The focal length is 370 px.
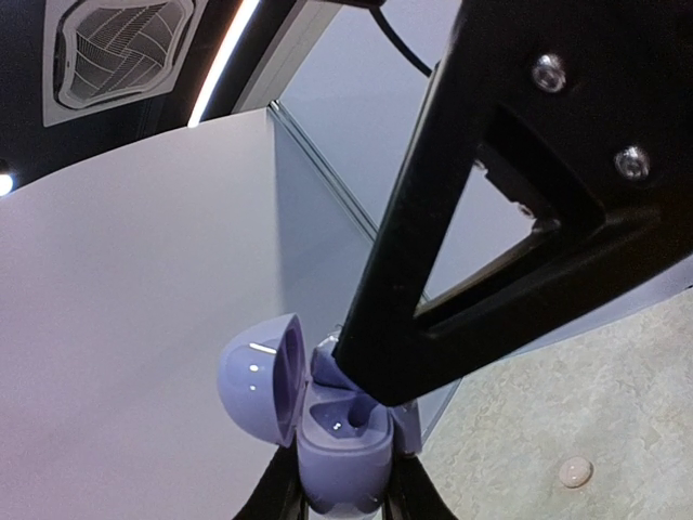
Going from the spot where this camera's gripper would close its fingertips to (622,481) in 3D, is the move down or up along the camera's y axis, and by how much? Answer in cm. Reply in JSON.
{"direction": "down", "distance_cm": 24.5}

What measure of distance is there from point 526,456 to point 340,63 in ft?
3.059

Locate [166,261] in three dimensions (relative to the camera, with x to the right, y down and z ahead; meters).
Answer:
(-0.341, 0.013, 0.656)

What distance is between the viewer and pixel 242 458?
576 mm

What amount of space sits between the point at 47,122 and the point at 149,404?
2.064 m

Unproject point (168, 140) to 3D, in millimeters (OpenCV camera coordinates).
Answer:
(-406, -266, 764)

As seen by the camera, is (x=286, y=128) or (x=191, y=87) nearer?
(x=286, y=128)

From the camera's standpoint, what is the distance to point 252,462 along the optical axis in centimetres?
58.4

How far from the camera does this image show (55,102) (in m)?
1.529

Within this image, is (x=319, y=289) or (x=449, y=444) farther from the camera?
(x=319, y=289)

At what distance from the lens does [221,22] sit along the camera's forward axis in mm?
2064

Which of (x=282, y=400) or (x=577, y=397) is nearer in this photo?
(x=282, y=400)

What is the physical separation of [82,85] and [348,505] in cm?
236.4

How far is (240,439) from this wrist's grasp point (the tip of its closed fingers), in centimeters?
60.1

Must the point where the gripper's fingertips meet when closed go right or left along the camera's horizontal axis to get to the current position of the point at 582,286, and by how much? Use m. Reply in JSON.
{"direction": "right", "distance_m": 0.039}

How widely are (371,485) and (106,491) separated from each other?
2.039 feet

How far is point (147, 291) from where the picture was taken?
61.0cm

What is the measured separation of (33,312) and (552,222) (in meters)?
0.702

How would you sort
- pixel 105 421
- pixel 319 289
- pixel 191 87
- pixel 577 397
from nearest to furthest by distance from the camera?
pixel 105 421 < pixel 577 397 < pixel 319 289 < pixel 191 87

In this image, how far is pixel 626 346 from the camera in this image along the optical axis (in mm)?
540

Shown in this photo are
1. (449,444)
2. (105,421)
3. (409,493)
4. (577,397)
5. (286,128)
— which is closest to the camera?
(409,493)

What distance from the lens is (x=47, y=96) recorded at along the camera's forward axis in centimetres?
143.3

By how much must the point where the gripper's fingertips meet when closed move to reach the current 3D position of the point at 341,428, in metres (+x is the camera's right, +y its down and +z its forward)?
(-0.001, -0.019, -0.026)

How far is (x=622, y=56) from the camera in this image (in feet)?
0.134

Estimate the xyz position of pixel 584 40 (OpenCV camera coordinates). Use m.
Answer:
(0.037, -0.033, 0.042)

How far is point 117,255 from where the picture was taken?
60.0 centimetres

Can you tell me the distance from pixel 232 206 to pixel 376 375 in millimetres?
788
